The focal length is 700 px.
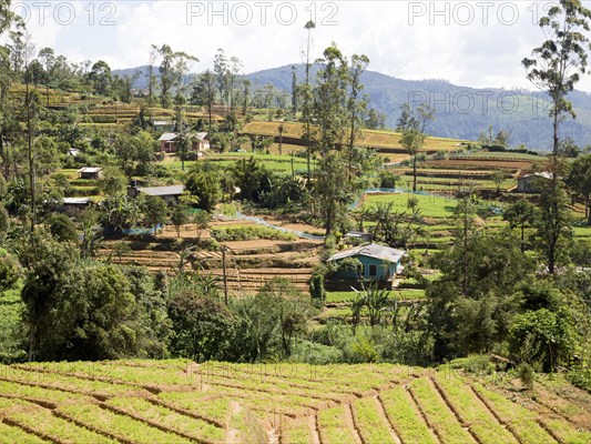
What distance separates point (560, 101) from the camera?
3529 cm

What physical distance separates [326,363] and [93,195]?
34013 mm

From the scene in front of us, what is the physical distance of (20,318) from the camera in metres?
22.8

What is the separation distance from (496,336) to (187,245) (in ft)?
81.5

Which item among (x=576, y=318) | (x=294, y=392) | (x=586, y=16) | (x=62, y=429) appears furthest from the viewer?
(x=586, y=16)

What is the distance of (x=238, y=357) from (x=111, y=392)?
8.34 m

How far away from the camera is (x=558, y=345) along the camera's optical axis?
2005 cm

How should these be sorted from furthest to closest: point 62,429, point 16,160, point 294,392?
point 16,160
point 294,392
point 62,429

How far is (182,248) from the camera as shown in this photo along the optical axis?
4356cm

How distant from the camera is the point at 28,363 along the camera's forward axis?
1982cm

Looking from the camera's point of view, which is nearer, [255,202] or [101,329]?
[101,329]

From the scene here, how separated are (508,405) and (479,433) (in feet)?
6.18

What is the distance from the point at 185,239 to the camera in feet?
147

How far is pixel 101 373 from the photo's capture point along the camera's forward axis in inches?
735

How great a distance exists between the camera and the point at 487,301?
74.0ft

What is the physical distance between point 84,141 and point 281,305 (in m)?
48.4

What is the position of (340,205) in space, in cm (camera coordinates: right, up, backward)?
(328, 116, -5047)

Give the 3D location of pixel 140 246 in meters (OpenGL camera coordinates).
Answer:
(-9.77, -1.57, -44.02)

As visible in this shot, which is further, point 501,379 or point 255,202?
point 255,202

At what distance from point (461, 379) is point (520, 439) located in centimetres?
404

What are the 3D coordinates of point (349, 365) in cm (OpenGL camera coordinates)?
(173, -458, -2231)

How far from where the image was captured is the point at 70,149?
66233 mm

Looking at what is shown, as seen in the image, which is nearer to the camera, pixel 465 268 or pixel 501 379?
pixel 501 379
